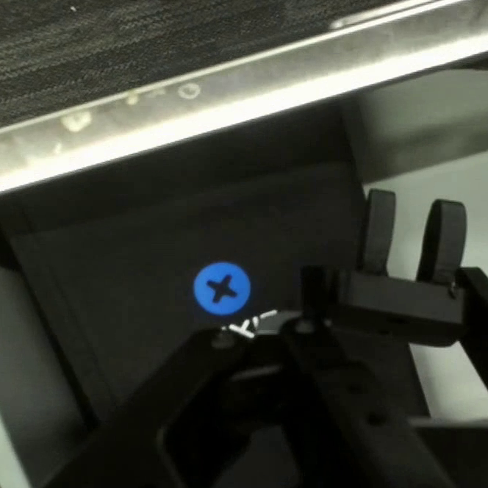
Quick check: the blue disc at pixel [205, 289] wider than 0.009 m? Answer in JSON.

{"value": true}

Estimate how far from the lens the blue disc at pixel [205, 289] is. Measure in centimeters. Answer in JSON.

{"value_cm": 20}

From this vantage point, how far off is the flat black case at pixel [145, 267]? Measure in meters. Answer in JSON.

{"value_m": 0.19}

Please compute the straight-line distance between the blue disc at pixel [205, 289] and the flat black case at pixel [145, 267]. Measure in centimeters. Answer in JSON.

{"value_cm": 2}

